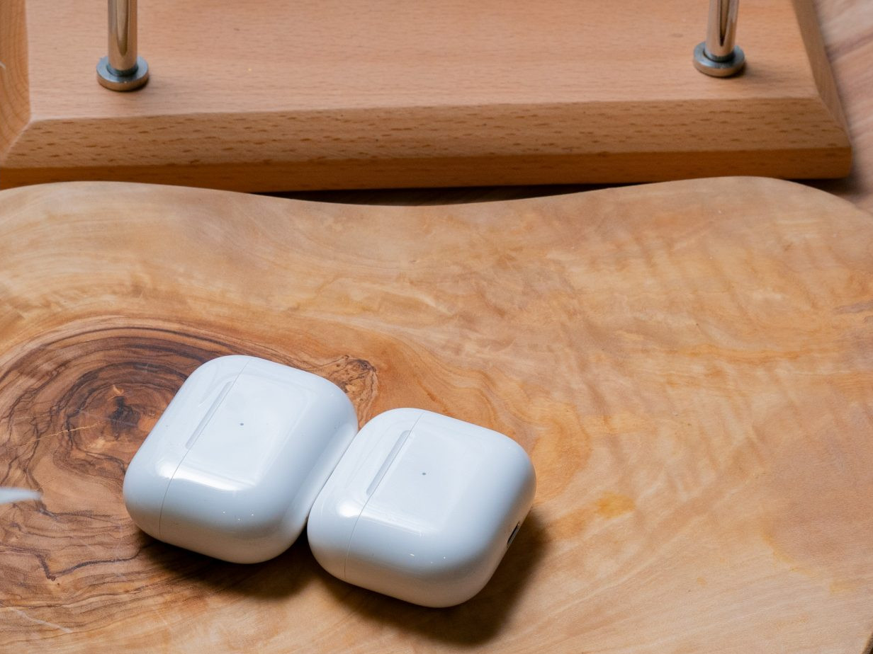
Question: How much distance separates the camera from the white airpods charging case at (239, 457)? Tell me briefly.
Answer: The white airpods charging case at (239, 457) has a depth from the camera of 0.539 meters.

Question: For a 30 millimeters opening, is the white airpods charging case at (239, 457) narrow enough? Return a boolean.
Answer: False

